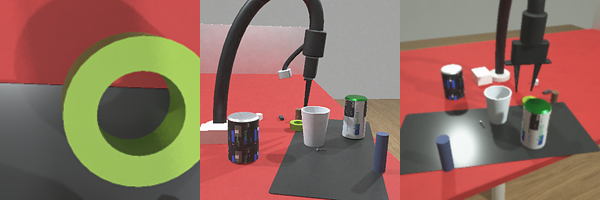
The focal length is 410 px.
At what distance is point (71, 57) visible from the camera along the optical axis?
16.6 centimetres

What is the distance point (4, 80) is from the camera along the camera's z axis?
165 mm

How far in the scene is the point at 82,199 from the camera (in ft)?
0.59

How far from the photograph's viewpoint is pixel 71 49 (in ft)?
0.54

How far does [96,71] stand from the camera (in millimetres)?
148
